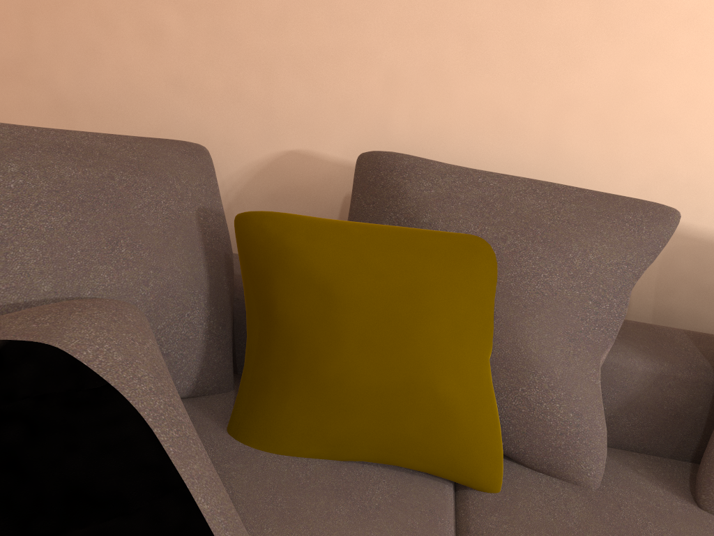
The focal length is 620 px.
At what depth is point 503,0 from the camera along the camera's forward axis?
5.23 ft

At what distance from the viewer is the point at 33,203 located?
1.11 metres

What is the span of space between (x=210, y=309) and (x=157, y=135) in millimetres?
740

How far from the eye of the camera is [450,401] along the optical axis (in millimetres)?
1171

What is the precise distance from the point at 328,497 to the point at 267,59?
119 cm

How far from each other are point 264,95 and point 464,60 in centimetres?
56

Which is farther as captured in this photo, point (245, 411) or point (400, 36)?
point (400, 36)

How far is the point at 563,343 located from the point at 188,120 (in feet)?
3.99

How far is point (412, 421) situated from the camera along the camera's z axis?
116 cm

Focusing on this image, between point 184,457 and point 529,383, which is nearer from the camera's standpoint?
point 184,457

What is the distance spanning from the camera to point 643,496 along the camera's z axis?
125 cm

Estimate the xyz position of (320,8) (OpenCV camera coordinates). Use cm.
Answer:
(-10, -70, 166)

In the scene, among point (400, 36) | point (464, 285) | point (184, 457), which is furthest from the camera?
point (400, 36)

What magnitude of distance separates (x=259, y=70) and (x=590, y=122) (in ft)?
3.02

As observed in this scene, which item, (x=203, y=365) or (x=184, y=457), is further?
(x=203, y=365)

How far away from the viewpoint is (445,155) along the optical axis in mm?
1742

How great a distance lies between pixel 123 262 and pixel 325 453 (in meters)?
0.53

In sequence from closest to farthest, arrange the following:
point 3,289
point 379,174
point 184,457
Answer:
point 184,457, point 3,289, point 379,174

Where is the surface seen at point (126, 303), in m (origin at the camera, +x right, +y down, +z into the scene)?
(-0.43, 0.07, 1.16)

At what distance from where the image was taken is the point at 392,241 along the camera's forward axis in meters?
1.27

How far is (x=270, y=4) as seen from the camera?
1.68 meters

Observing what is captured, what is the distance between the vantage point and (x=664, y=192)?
1693mm

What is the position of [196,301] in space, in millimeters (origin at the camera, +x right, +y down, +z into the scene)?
(-339, 71, 1304)
